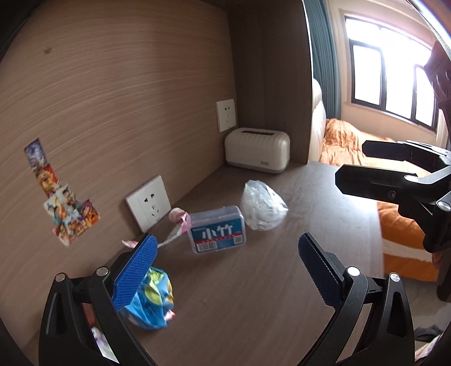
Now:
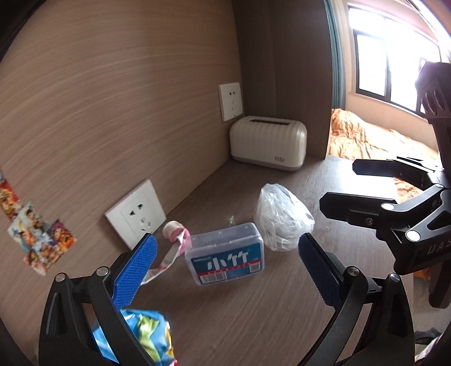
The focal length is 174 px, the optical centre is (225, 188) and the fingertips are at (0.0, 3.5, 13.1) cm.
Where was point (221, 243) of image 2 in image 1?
[213, 218]
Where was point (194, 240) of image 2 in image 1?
[193, 217]
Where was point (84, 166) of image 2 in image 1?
[113, 161]
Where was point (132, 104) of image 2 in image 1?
[150, 117]
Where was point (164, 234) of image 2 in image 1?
[170, 217]
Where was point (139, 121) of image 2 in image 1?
[155, 130]
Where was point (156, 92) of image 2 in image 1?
[168, 108]
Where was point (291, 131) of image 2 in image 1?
[275, 140]
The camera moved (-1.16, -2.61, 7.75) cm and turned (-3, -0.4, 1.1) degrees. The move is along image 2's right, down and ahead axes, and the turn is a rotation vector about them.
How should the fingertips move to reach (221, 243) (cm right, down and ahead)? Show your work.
Same point in image 1: (213, 218)
Lens distortion: small
Without the rotation = (213, 218) rotated by (3, 0.4, -1.1) degrees = (215, 209)
Shift in y = 209 − 243 = -34 px
Pixels from centre = 209 − 188 = 21 px
Depth = (focal length × move down − pixels from centre × move ahead) ÷ shift = (174 × (-2.61) − 21 × 7.75) ÷ (-34) = (-454.14 − 162.75) ÷ (-34) = -616.89 ÷ (-34) = 18.1 cm
Right of the camera ≈ -0.4 cm
Down from the camera ≈ 6.0 cm
Offset = (right, down, depth) − fingertips = (-0.4, 6.0, 18.1) − (0.0, 3.5, 13.1) = (-0.4, 2.5, 5.0) cm
Between the fingers? no
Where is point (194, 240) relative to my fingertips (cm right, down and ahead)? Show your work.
Same point in image 1: (193, 217)
Lens distortion: small
Without the rotation = (193, 217) rotated by (3, 0.4, -1.1) degrees = (195, 208)
Shift in y = 208 − 240 = -32 px
Pixels from centre = 208 − 188 = 20 px
Depth = (focal length × move down − pixels from centre × move ahead) ÷ shift = (174 × (-2.61) − 20 × 7.75) ÷ (-32) = (-454.14 − 155) ÷ (-32) = -609.14 ÷ (-32) = 19.0 cm
Right of the camera ≈ -3.6 cm
Down from the camera ≈ 5.9 cm
Offset = (right, down, depth) − fingertips = (-3.6, 5.9, 19.0) − (0.0, 3.5, 13.1) = (-3.6, 2.4, 5.9) cm
Between the fingers? no
